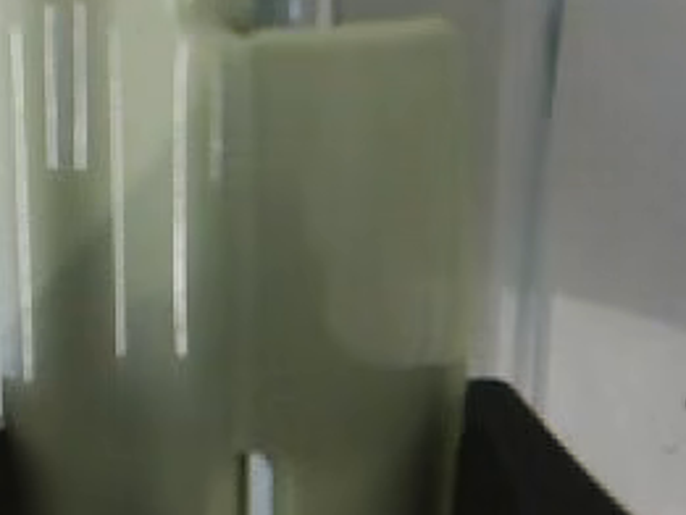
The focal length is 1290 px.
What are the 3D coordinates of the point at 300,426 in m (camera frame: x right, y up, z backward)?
(-0.003, -0.013, -0.097)

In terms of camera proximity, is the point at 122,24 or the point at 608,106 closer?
the point at 122,24

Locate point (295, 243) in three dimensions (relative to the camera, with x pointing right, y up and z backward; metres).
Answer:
(-0.003, 0.001, -0.093)

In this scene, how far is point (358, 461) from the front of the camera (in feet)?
0.329

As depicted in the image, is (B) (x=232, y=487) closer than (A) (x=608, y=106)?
Yes

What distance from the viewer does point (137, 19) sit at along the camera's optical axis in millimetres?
91

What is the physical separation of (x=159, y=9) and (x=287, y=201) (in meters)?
0.016

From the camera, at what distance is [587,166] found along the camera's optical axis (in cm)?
13.8

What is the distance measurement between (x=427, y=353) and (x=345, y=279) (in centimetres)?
1.0

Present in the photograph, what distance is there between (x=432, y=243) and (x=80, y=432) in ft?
0.106

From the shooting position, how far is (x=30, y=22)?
0.321 ft

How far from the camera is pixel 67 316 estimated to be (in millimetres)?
102

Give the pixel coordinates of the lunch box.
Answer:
[156, 222]

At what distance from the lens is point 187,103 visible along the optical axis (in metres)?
0.089

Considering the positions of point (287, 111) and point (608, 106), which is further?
point (608, 106)

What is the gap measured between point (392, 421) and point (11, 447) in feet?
0.107

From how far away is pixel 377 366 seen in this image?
9.9 centimetres

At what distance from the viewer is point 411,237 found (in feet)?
0.323
